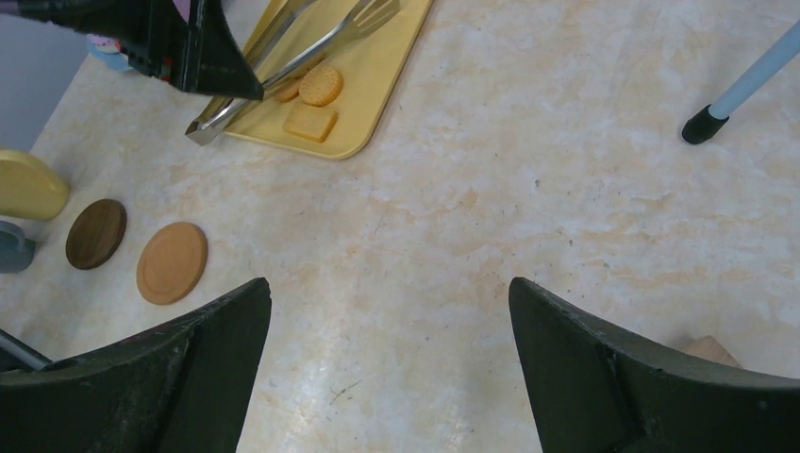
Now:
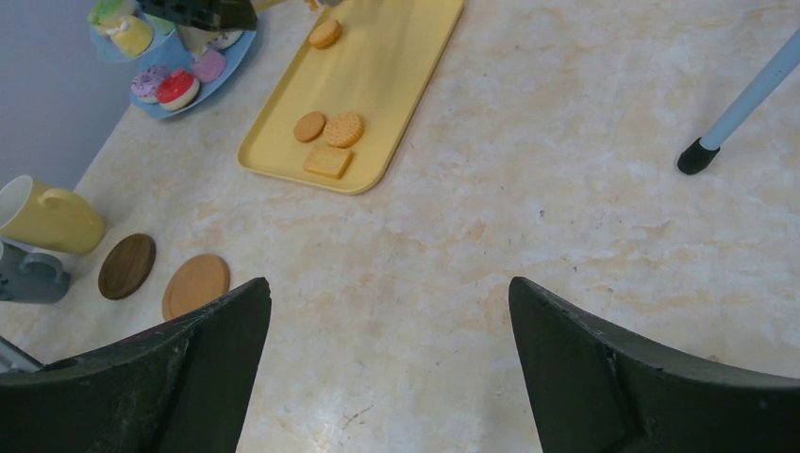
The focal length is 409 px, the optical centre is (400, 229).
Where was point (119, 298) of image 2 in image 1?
[89, 268]
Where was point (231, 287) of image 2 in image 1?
[209, 257]
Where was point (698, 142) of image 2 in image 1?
[707, 109]
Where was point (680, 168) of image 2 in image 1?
[685, 137]
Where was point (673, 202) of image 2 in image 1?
[674, 173]
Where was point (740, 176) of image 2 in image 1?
[746, 147]
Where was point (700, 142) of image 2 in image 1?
[709, 111]
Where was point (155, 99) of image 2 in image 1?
[115, 49]
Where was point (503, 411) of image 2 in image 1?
[493, 388]
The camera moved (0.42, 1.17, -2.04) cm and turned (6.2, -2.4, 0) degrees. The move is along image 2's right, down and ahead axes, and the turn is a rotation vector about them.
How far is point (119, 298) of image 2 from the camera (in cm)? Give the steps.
Match in image 1: (89, 268)
Lens distortion: small
With the camera's turn undone = (89, 268) rotated by (-6.2, 2.4, 0) degrees = (111, 311)
Disparity in y = 311 - 298 = 13 px
Pixels from centre = 311 - 229 = 82 px
Depth = (focal length · move down - pixels from centre · move ahead) / disparity = (409 · 1.17 - 82 · (-2.04)) / 13 = (478.53 - (-167.28)) / 13 = 645.81 / 13 = 49.7 cm
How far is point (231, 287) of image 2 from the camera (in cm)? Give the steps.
Match in image 1: (209, 257)
Lens distortion: small
With the camera's turn undone = (209, 257) rotated by (-6.2, 2.4, 0) degrees = (227, 301)
Disparity in y = 301 - 287 = 14 px
Pixels from centre = 301 - 229 = 72 px
Depth = (focal length · move down - pixels from centre · move ahead) / disparity = (409 · 1.17 - 72 · (-2.04)) / 14 = (478.53 - (-146.88)) / 14 = 625.41 / 14 = 44.7 cm
